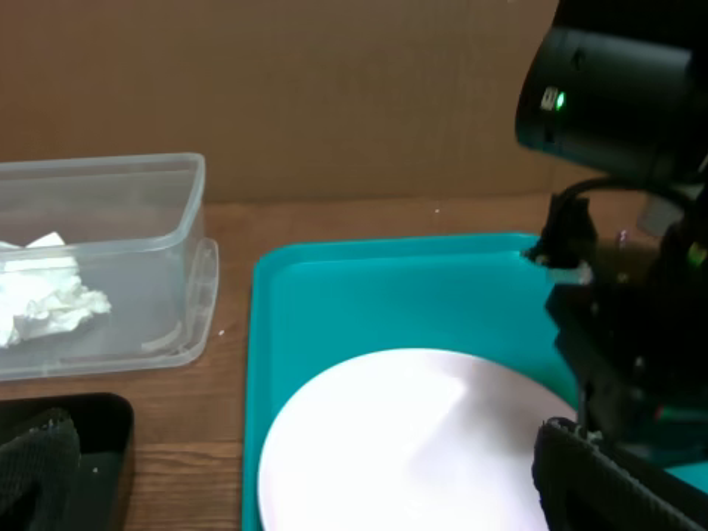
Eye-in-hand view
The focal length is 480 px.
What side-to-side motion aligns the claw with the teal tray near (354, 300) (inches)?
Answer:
1.6 to the right
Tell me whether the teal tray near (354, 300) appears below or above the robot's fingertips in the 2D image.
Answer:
above
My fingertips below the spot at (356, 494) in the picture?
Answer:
no
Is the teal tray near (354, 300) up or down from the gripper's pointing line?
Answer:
down
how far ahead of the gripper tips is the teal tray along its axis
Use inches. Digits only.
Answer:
11.4
